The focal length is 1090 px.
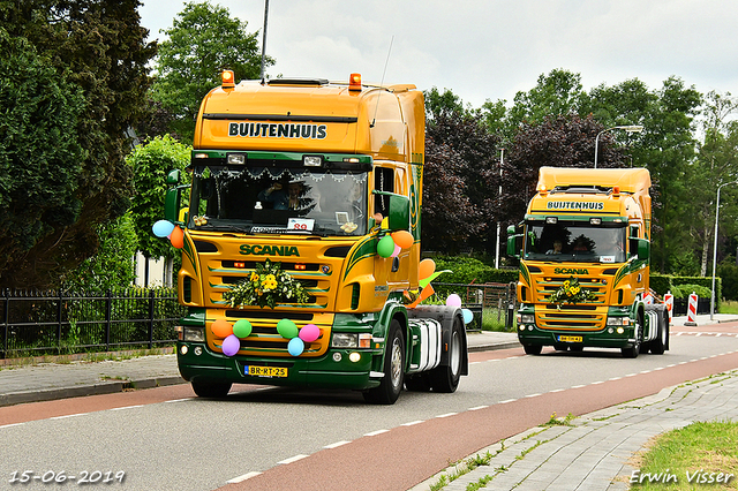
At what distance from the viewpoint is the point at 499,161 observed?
6109 centimetres

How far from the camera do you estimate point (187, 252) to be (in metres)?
12.9

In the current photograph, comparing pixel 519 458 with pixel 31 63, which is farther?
pixel 31 63

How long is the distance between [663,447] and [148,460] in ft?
14.4

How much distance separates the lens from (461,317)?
1666 centimetres

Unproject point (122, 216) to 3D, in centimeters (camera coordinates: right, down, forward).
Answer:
(-467, -56, 2059)

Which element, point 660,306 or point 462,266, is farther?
point 462,266

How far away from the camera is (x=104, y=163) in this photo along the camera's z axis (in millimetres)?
18250

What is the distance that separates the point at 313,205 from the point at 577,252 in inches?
513

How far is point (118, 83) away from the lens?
1908cm

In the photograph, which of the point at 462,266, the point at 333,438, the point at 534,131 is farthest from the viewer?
the point at 534,131

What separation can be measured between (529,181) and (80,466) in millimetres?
51731

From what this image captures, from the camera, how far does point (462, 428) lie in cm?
1177

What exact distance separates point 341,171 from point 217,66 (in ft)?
168

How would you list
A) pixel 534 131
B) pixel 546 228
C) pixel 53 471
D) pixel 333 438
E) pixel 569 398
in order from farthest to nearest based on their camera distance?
pixel 534 131 > pixel 546 228 > pixel 569 398 > pixel 333 438 > pixel 53 471

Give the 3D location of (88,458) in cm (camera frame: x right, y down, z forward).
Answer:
(-224, 170, 866)

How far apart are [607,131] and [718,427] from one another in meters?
49.7

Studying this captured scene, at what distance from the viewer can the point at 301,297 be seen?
1254 cm

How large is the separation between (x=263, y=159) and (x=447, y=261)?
43827 mm

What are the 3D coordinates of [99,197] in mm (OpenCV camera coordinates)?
(-4601, -818, 18562)

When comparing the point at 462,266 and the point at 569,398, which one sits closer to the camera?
the point at 569,398

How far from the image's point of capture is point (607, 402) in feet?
50.2

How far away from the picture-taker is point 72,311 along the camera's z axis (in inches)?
737
